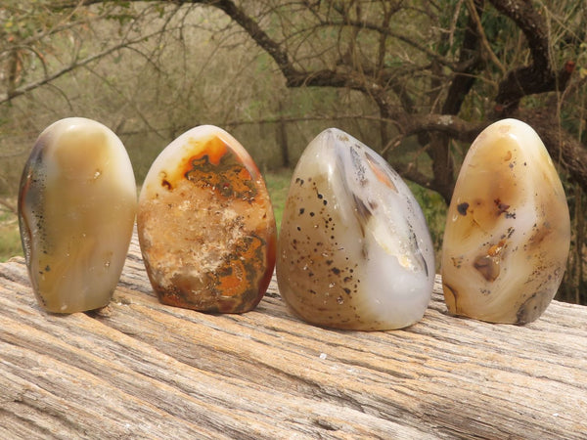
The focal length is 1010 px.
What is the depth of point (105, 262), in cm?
38.3
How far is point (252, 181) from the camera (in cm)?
38.3
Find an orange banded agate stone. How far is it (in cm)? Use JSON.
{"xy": [207, 225], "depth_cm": 38.1}
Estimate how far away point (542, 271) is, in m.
0.38
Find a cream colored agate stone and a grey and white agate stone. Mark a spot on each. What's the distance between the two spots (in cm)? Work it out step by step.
Cream colored agate stone: pixel (505, 229), depth ≈ 37.2 cm
Grey and white agate stone: pixel (353, 240), depth ≈ 36.4 cm
Gap across the image ≈ 5.7 cm
Depth gap = 37.2 - 36.4 = 0.8 cm
Total distance = sqrt(gap across the image^2 + depth gap^2) = sqrt(5.7^2 + 0.8^2) = 5.8 cm
